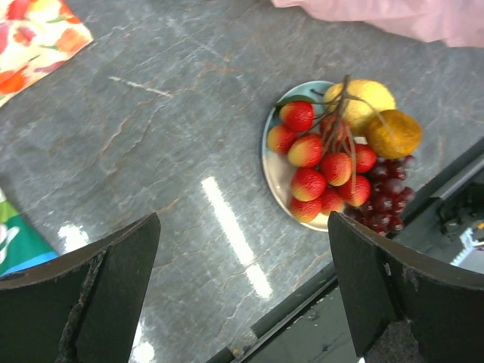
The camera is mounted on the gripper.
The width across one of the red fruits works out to 0.034m.
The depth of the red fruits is 0.339m.
